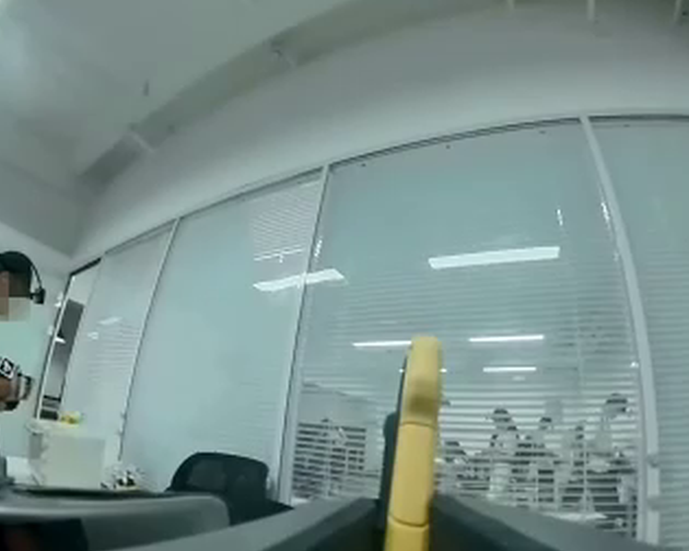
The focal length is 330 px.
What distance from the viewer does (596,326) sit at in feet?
2.323

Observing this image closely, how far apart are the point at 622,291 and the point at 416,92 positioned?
1.245 meters

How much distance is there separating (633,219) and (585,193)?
0.175m

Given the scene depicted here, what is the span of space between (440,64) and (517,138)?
2.260ft

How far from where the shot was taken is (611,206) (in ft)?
2.684

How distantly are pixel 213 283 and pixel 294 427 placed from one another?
0.820 metres

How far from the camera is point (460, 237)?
103.1 cm

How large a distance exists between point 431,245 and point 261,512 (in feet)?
3.228

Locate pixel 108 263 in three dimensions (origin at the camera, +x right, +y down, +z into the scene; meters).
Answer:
(-1.788, -0.143, 2.332)

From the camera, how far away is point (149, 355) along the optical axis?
155.8 cm

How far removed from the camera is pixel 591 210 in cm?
85.1

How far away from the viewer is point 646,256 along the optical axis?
0.706 m

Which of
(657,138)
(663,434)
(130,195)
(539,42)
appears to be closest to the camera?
(663,434)

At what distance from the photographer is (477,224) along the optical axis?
3.354 ft

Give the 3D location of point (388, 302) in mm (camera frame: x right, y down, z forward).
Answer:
(139, 86, 1048)

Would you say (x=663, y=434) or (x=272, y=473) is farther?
(x=272, y=473)

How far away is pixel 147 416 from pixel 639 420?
1.880 meters

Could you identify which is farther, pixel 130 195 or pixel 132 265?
pixel 130 195

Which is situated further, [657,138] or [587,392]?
[657,138]

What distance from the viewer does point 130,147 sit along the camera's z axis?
2859 millimetres

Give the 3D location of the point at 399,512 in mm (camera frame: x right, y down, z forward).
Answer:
(16, 77, 89)

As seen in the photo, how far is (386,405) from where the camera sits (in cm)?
90.1

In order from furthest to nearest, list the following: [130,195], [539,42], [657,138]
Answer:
[130,195], [539,42], [657,138]
